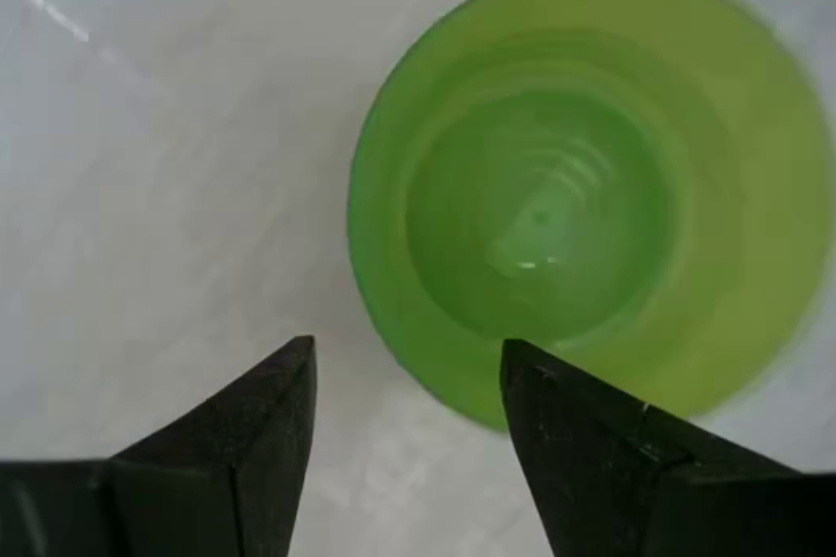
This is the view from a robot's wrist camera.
Tell me if the lime green bowl located at (596, 221) is further right than the fingers. Write 1 for yes and 0 for no.
Answer: 1
How far does the hand need to go straight ahead to be even with the lime green bowl located at (596, 221)? Use cm.
Answer: 6.6
